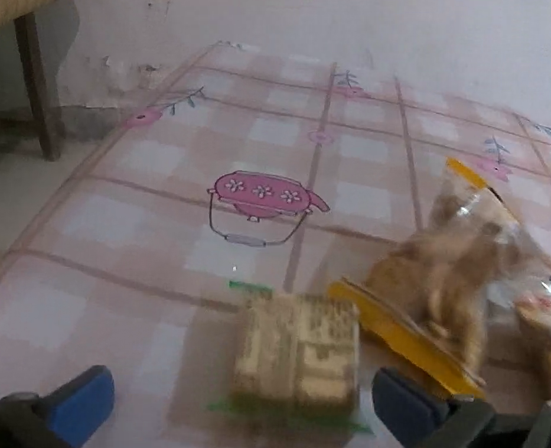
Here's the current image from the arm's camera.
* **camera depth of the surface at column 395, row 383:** 4.6 inches.
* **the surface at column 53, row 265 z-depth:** 7.3 inches.
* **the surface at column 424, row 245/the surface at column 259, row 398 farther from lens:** The surface at column 424, row 245.
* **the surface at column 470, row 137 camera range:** 13.6 inches.
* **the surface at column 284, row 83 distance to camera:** 15.1 inches.
